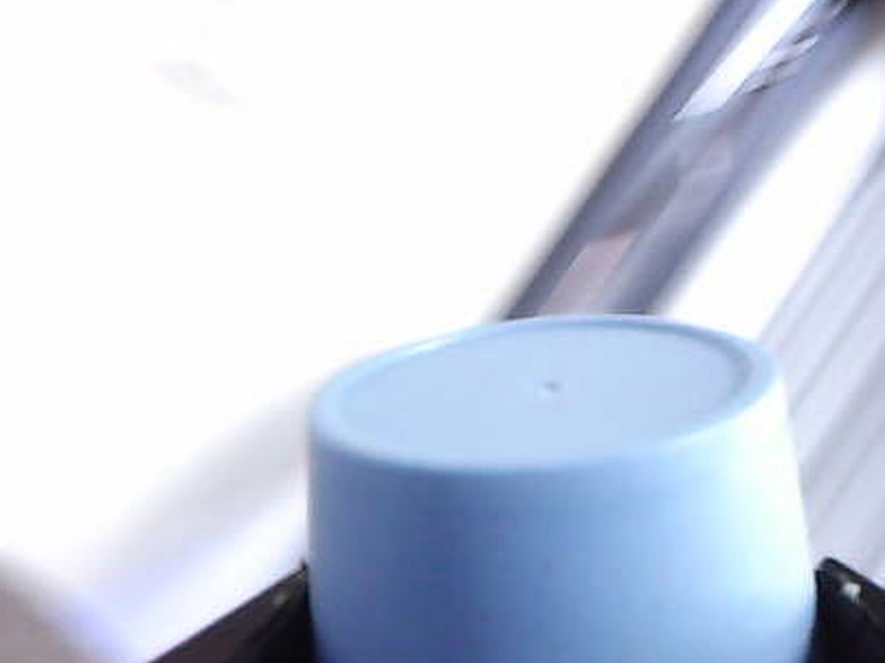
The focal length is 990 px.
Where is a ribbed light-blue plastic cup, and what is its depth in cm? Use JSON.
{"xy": [556, 591], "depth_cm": 9.7}
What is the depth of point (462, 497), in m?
0.096
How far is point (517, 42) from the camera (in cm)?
119.1
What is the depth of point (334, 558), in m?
0.107
